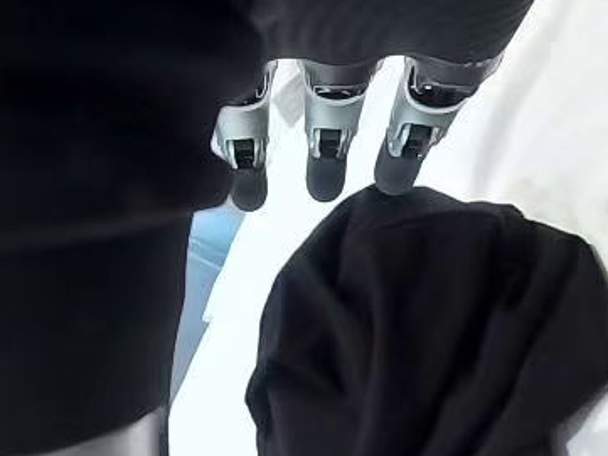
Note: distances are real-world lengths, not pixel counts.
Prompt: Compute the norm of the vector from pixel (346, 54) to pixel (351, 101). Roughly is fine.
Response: Approximately 6 cm

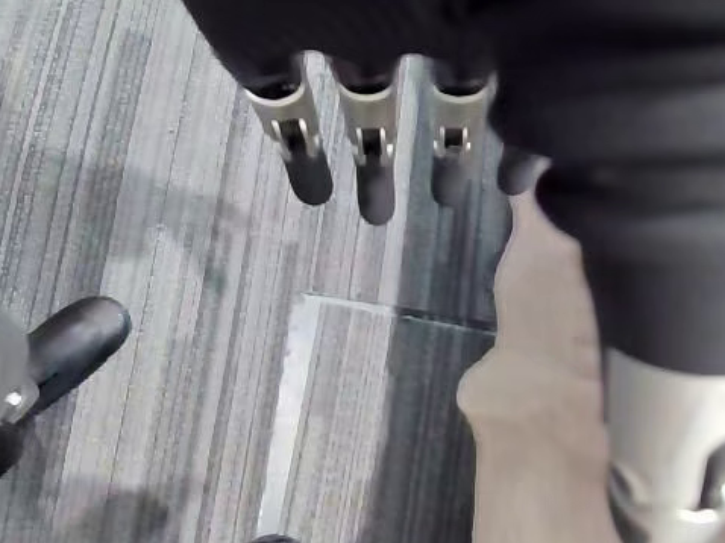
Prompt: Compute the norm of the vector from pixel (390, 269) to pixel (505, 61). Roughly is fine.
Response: Approximately 58 cm

